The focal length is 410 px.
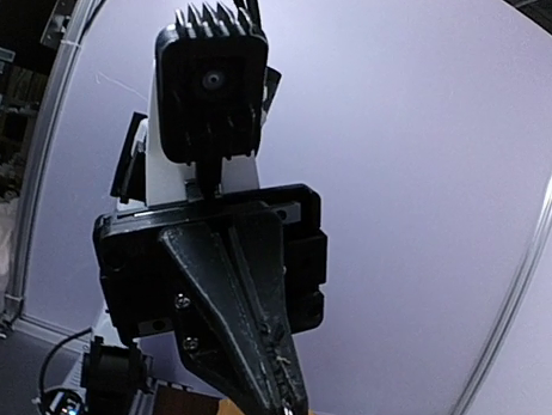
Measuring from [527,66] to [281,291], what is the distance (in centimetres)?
87.1

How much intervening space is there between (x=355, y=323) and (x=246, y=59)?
2.374ft

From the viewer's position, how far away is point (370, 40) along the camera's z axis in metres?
0.681

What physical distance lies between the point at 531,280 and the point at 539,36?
553mm

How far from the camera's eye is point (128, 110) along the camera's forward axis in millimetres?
651

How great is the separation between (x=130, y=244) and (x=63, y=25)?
2.567ft

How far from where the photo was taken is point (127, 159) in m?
0.512

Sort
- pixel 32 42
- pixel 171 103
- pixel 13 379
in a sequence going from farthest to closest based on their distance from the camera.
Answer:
pixel 32 42 → pixel 13 379 → pixel 171 103

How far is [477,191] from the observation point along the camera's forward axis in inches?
29.84

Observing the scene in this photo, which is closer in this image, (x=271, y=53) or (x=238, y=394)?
(x=238, y=394)

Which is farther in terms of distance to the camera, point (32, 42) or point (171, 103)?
point (32, 42)

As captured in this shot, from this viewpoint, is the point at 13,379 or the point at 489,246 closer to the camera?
the point at 13,379

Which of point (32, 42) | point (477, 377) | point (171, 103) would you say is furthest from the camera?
point (477, 377)

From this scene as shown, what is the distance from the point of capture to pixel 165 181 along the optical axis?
0.558ft

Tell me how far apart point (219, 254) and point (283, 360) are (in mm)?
45

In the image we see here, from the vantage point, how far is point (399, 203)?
0.742m

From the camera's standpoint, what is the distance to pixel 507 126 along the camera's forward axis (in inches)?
29.25

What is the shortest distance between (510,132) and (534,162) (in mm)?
98

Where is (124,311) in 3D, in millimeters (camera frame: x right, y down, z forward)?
(-65, 44, 162)

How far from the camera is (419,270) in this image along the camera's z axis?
771 mm

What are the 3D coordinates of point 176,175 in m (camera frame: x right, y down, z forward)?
(-0.043, -0.014, 0.171)

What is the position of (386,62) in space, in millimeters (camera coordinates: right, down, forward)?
(199, -265, 691)

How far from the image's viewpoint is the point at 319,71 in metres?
0.680
